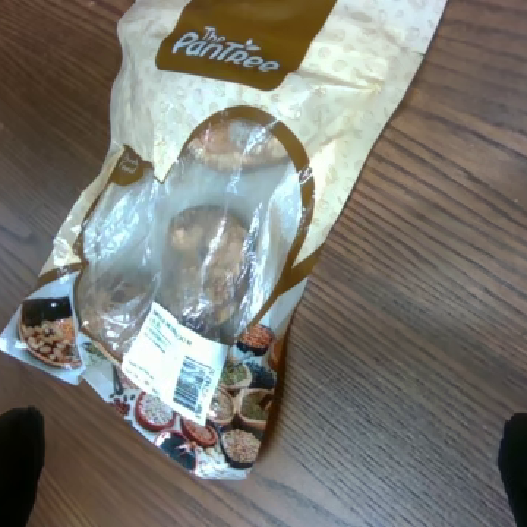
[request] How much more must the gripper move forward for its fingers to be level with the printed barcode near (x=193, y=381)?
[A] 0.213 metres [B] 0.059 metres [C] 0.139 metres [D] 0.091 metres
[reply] D
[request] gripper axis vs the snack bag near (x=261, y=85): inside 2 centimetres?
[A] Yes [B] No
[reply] B
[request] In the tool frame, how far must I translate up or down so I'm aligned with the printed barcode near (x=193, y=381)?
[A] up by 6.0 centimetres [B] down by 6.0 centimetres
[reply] B
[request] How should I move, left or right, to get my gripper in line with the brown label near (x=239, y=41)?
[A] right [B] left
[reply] B
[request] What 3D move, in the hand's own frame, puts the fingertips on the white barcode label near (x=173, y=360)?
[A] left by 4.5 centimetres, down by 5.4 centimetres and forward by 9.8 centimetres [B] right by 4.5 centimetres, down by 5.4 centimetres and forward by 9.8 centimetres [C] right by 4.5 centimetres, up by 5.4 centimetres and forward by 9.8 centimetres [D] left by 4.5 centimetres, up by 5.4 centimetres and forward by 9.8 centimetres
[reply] A
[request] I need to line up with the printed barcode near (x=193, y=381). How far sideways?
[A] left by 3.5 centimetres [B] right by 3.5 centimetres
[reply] A
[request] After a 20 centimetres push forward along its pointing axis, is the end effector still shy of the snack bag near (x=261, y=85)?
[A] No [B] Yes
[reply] A
